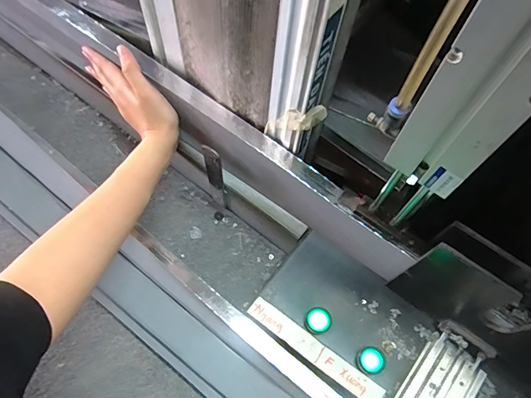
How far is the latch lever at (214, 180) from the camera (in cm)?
48.1
